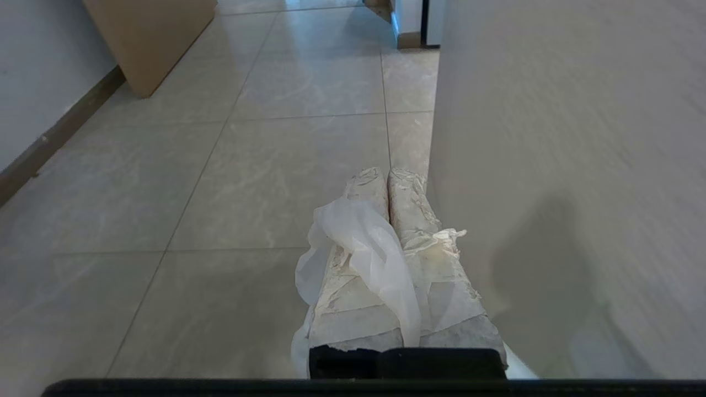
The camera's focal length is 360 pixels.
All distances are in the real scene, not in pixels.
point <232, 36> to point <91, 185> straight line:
123.8cm
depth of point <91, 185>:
115.7cm
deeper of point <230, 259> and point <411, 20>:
point <411, 20>
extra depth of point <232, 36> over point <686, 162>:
188.8cm
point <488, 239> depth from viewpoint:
34.4cm
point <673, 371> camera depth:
13.0cm
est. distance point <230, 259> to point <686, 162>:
91.8cm
